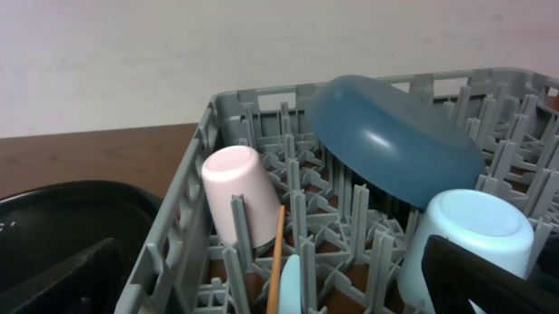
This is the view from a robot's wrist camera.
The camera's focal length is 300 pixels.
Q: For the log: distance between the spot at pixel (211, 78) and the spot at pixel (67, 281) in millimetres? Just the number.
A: 552
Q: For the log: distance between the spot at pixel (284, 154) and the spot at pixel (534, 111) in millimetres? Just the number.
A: 372
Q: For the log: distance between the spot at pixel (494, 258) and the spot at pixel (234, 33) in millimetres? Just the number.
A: 507
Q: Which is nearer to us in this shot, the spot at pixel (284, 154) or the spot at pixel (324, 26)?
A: spot at pixel (284, 154)
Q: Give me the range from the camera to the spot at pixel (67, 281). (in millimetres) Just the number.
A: 64
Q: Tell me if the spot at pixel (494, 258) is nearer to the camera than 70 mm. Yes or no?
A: no
